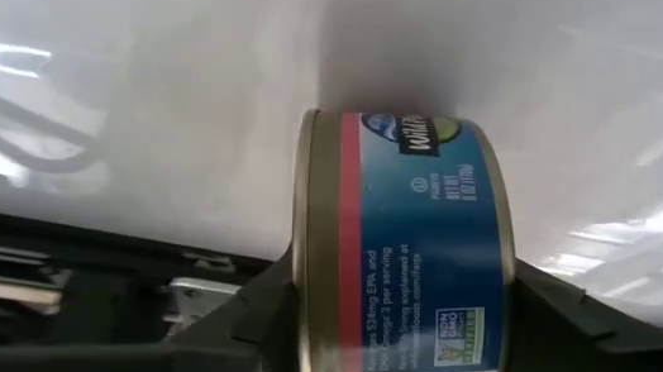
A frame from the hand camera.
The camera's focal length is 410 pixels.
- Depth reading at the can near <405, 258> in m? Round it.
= 0.08
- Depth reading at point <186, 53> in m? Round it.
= 0.12
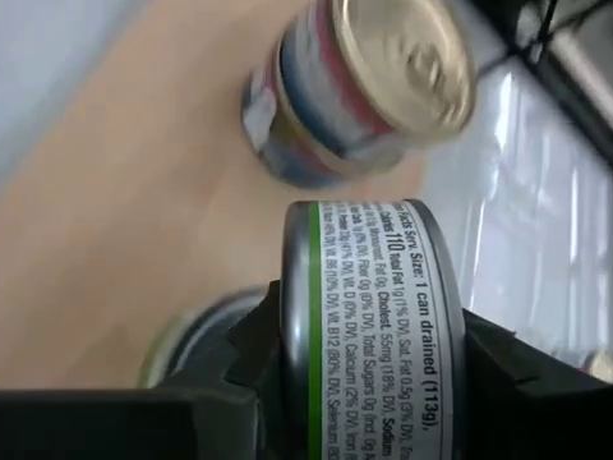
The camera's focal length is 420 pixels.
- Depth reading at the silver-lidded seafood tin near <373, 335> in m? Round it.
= 0.07
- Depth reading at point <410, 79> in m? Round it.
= 0.16
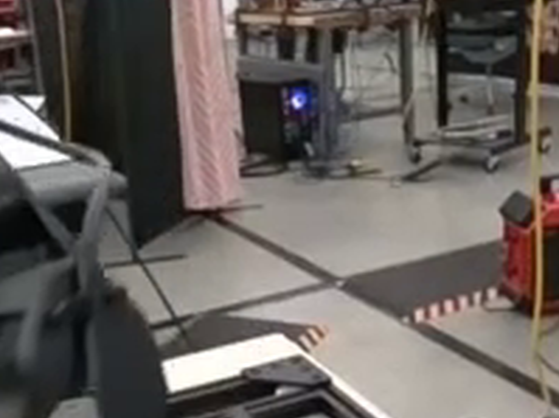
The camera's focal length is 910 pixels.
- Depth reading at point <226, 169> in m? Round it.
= 3.67
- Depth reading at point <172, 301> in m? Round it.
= 3.11
